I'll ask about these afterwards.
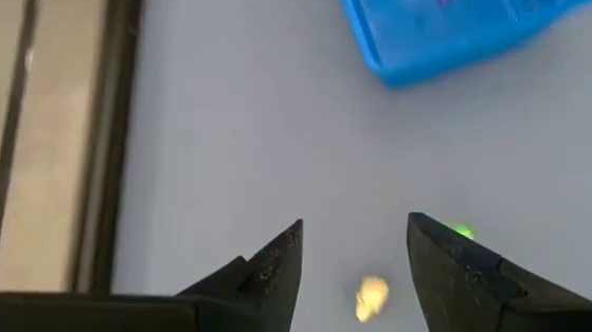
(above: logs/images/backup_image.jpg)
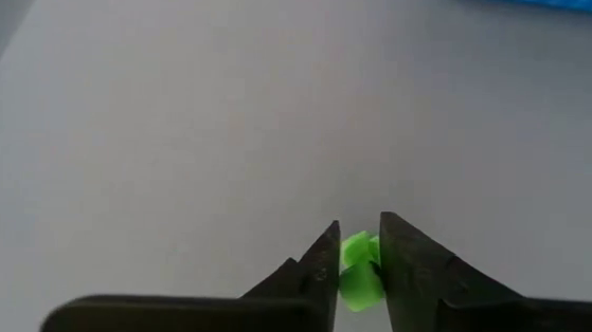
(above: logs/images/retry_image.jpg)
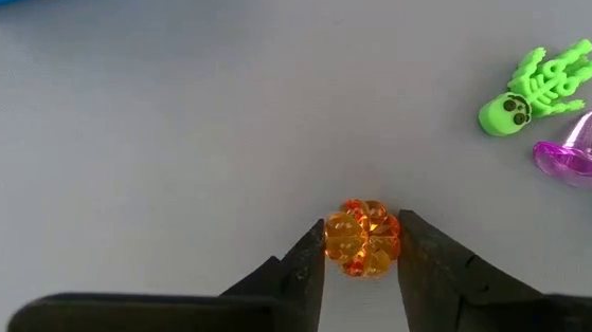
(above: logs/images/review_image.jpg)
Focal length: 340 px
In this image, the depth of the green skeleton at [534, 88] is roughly 92 mm.
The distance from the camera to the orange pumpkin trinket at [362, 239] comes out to 96 mm.
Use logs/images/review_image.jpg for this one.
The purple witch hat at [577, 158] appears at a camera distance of 94 mm.
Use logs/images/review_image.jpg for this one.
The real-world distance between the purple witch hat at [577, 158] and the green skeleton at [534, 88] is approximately 25 mm.
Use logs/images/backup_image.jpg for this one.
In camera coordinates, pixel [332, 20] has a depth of 232 mm.
